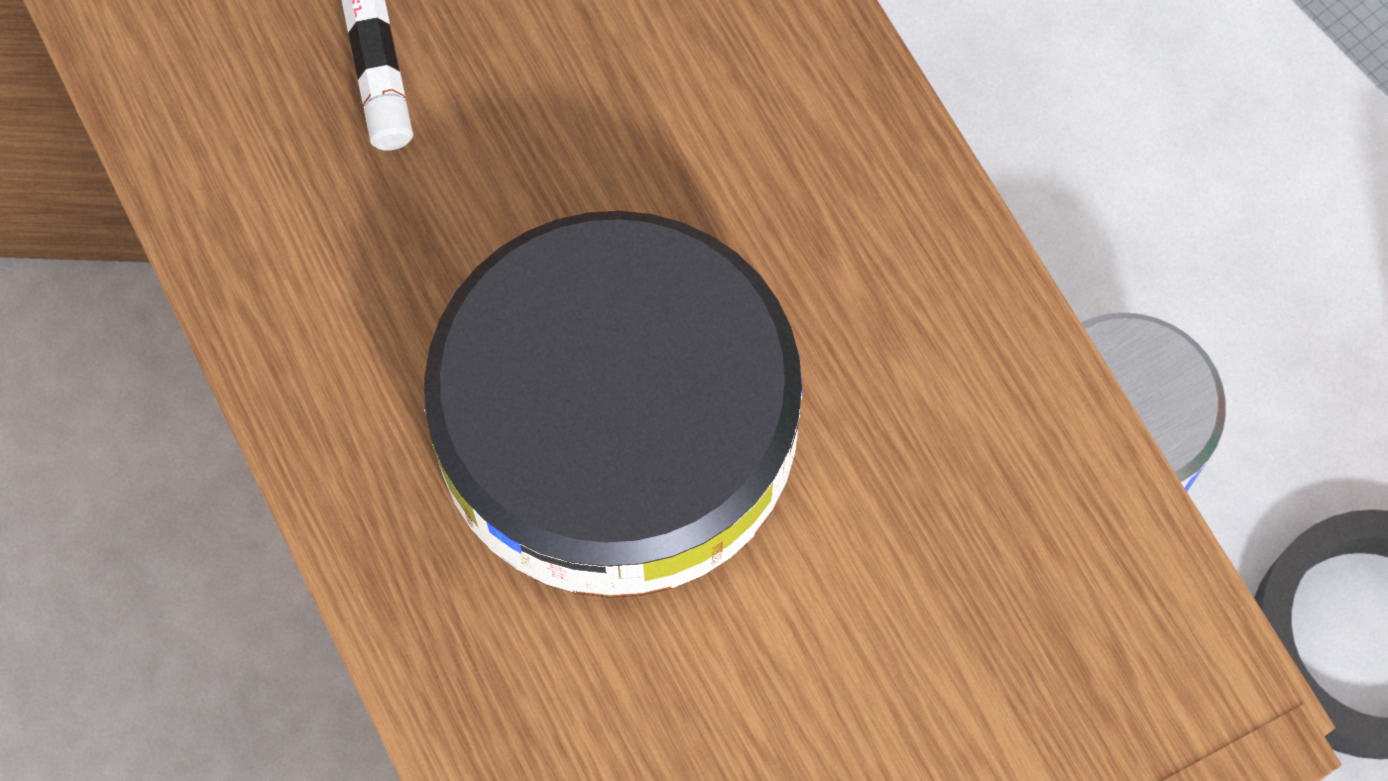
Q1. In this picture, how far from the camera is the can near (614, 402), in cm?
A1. Relative to the camera, the can near (614, 402) sits at a depth of 51.0 cm.

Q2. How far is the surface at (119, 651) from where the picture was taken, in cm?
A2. From the lens, the surface at (119, 651) is about 96.0 cm away.

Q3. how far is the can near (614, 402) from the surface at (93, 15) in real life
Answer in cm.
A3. The real-world distance between the surface at (93, 15) and the can near (614, 402) is approximately 18.2 cm.

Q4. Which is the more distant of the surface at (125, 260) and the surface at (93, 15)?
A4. Depth comparison of the surface at (125, 260) and the surface at (93, 15): the farther is the surface at (125, 260).

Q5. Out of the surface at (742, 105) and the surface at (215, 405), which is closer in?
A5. Of the two, the surface at (742, 105) and the surface at (215, 405), the one nearest the camera is the surface at (742, 105).

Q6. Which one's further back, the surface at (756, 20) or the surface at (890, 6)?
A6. Between the surface at (756, 20) and the surface at (890, 6), the one lying at greater depth is the surface at (890, 6).

